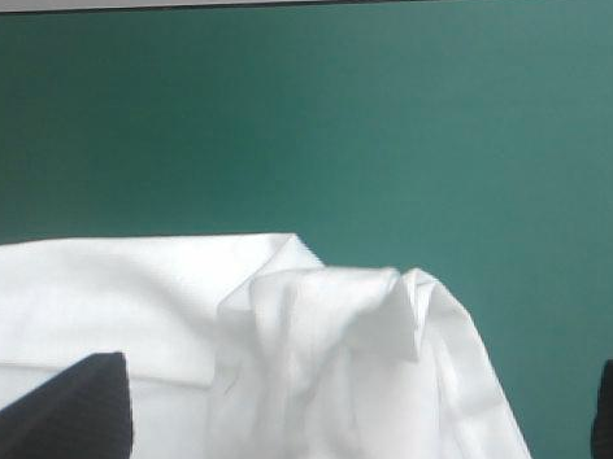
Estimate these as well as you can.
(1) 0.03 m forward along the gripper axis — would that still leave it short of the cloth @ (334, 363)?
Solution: Yes.
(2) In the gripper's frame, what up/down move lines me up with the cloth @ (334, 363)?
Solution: 0.028 m down.
